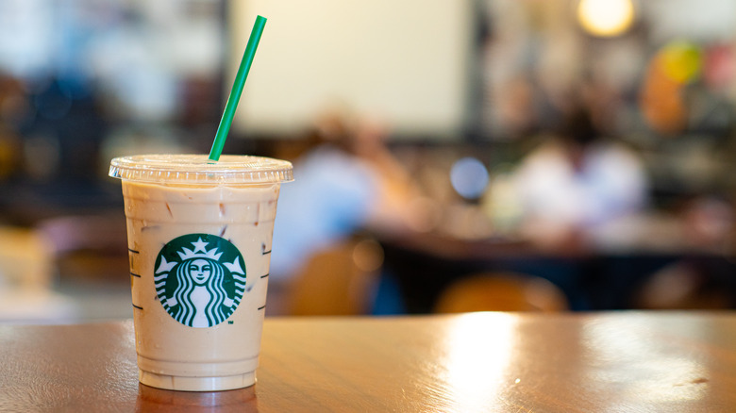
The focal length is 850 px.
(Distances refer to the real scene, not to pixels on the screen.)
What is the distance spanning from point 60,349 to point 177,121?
17.1 feet

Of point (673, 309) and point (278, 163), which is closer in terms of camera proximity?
point (278, 163)

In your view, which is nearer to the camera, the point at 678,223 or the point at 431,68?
the point at 678,223

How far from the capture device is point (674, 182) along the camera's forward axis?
654cm

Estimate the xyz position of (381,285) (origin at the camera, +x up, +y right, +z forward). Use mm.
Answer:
(-380, 66, 4090)

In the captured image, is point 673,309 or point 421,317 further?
point 673,309

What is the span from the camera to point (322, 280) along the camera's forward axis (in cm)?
274

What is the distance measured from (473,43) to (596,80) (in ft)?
3.33

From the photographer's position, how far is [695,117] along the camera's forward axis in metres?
6.58

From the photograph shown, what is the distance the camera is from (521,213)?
476cm

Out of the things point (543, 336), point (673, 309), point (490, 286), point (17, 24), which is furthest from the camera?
point (17, 24)

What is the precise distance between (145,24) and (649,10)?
12.5 feet

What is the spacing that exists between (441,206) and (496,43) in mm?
1477

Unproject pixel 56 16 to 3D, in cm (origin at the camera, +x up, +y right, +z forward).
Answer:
(126, -206, 562)

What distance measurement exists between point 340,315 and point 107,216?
10.6ft

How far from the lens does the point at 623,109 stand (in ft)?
21.2

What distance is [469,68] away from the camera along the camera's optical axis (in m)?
6.36

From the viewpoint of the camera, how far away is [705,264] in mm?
3545

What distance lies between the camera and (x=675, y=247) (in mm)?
3615

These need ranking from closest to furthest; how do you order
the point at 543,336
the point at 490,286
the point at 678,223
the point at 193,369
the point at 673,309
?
the point at 193,369
the point at 543,336
the point at 490,286
the point at 673,309
the point at 678,223

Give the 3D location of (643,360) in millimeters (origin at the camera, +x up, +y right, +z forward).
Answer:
(-150, 267, 823)

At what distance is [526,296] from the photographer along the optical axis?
2.19 meters

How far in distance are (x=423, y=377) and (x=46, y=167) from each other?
5.36 m
